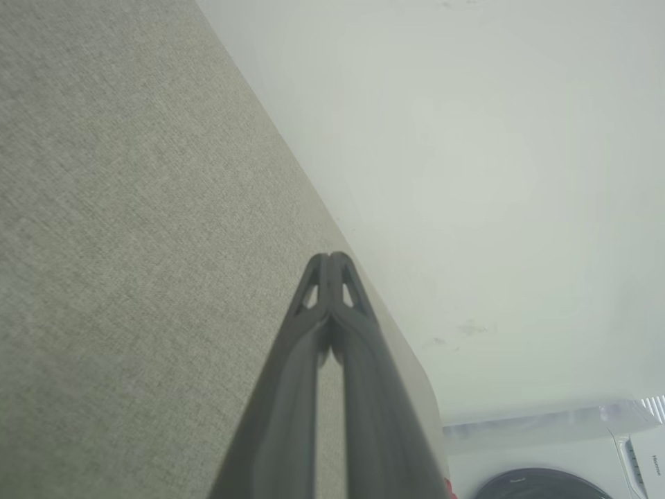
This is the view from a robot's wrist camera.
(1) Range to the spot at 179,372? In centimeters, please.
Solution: 18
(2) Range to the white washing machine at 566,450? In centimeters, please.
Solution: 98
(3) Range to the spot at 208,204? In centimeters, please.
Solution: 24
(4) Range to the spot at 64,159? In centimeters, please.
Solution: 16
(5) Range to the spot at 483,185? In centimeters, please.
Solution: 62
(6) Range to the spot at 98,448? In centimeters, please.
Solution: 14
